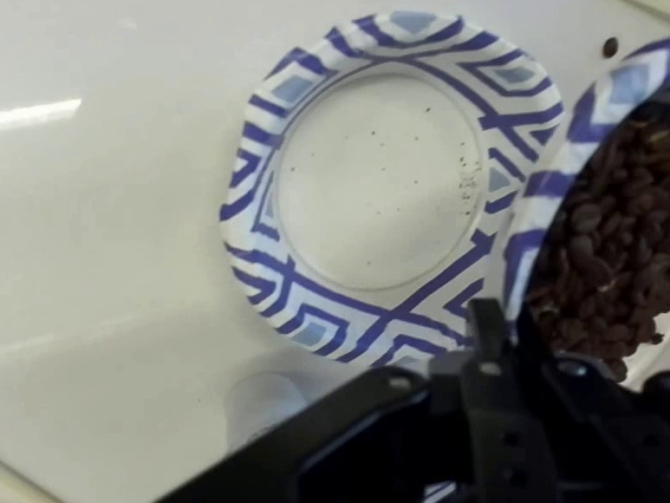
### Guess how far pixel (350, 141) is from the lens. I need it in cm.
roughly 27.3 centimetres

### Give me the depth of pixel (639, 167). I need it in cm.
roughly 17.2 centimetres

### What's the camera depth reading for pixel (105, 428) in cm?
roughly 29.2 centimetres

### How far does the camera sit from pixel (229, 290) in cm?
roughly 28.4 centimetres

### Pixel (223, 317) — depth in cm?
roughly 28.8 centimetres

